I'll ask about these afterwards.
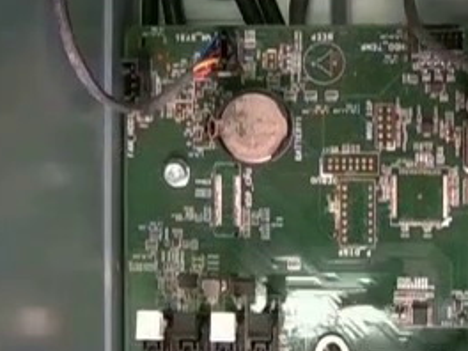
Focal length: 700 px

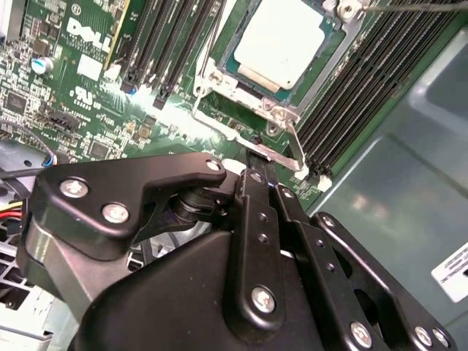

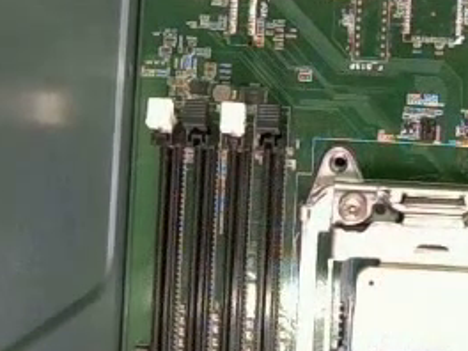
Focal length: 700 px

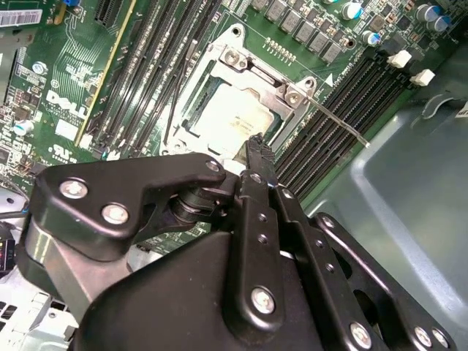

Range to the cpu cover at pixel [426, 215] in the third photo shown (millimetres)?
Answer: 200 mm
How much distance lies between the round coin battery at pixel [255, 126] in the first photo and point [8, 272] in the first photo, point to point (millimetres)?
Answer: 76 mm
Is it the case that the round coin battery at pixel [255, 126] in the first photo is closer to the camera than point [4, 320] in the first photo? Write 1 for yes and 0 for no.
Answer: 0
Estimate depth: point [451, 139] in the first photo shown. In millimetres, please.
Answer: 200 mm
